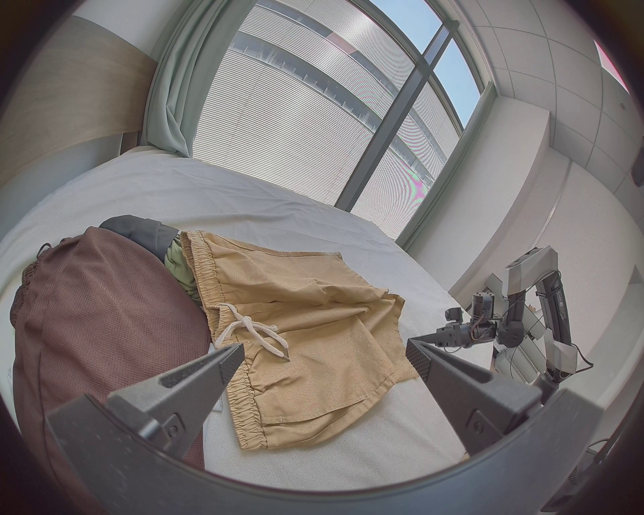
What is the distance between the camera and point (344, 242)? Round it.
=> It's about 78 centimetres away.
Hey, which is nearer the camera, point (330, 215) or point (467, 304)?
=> Pretty sure it's point (330, 215).
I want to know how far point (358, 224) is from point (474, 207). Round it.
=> About 148 centimetres, straight-line.
